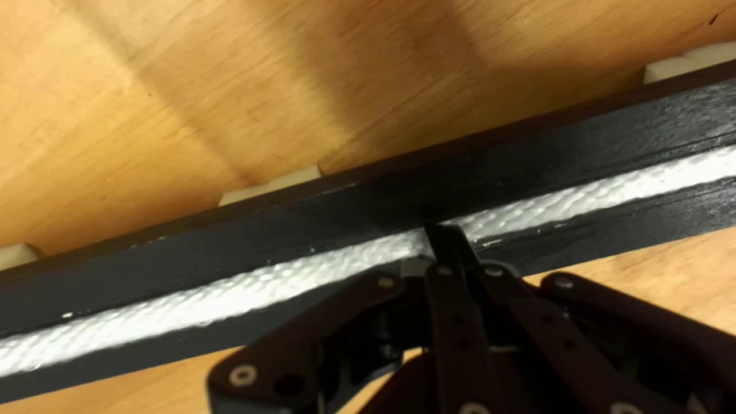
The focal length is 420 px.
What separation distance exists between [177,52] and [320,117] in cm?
6.7

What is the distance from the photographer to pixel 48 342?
194 millimetres

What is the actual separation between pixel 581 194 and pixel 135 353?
0.210m

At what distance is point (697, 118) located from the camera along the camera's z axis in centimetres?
15.0

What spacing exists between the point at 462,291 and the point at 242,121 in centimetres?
13.6

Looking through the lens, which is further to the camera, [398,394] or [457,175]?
[457,175]

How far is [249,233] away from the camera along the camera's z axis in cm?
16.6

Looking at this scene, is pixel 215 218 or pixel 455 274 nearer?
pixel 455 274

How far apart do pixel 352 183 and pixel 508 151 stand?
0.192ft

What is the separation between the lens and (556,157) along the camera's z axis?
15.5 cm

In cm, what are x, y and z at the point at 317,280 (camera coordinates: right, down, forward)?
(-2.2, 3.0, 17.9)

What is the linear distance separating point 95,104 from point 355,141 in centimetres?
11.9

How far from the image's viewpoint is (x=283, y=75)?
0.189 meters

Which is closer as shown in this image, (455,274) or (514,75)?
(455,274)

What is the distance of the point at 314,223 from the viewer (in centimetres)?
16.5

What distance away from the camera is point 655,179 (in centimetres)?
16.2

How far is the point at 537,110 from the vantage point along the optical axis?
0.203m

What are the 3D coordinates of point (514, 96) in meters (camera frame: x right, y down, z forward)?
(0.068, -0.053, 0.199)

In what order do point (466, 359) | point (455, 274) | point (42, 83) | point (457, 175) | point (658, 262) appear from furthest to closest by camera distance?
point (658, 262)
point (42, 83)
point (457, 175)
point (455, 274)
point (466, 359)

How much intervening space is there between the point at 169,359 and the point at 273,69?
14.6 cm

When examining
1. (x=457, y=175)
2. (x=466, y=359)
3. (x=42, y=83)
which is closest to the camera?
(x=466, y=359)

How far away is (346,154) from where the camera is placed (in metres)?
0.212

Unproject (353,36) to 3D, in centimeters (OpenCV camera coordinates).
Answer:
(-0.7, -7.4, 18.1)
